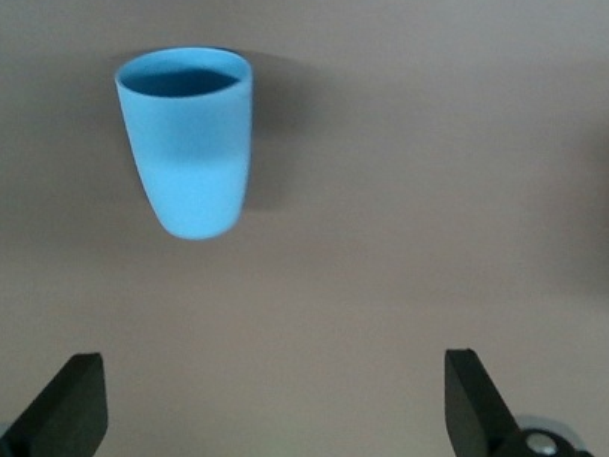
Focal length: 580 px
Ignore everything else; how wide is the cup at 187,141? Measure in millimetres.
70 millimetres
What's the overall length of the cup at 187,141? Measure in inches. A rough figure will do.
5 inches
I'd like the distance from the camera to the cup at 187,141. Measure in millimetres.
319 millimetres
